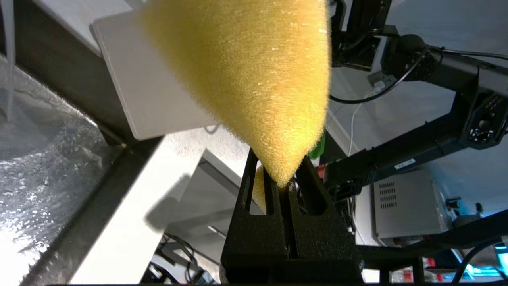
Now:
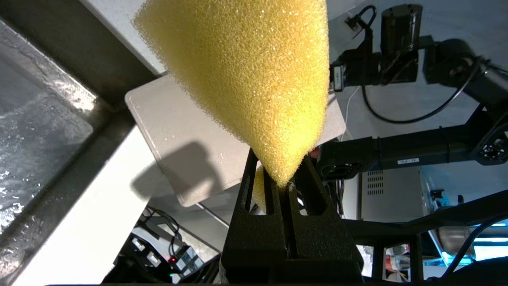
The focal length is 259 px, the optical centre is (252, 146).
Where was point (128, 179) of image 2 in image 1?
[143, 213]
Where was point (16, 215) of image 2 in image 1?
[41, 253]
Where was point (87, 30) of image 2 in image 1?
[100, 77]
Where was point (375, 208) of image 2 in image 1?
[390, 222]
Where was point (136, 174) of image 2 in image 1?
[149, 208]
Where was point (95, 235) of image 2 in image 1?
[114, 271]
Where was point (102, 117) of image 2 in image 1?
[115, 152]
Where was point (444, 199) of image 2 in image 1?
[461, 208]
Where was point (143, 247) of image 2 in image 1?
[160, 274]
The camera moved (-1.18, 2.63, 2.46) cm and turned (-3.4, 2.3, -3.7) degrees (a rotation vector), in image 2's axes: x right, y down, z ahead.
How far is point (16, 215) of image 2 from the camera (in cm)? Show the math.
In image 1: (41, 253)
Lens distortion: small
Without the rotation = (41, 253) rotated by (3.4, -2.3, 3.7) degrees = (22, 225)
Parallax in y = 225 − 215 = 10 px
Pixels from centre = 225 − 146 = 79 px
Depth = (focal length × move down − pixels from centre × move ahead) / parallax = (259 × 2.63 − 79 × 2.46) / 10 = (681.17 − 194.34) / 10 = 486.83 / 10 = 48.7 cm
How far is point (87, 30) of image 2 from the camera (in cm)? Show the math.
In image 1: (100, 77)
Lens distortion: small
Without the rotation = (100, 77) rotated by (3.4, -2.3, 3.7) degrees = (88, 48)
Parallax in y = 48 − 30 = 18 px
Pixels from centre = 48 − 146 = -98 px
Depth = (focal length × move down − pixels from centre × move ahead) / parallax = (259 × 2.63 − (-98) × 2.46) / 18 = (681.17 − (-241.08)) / 18 = 922.25 / 18 = 51.2 cm
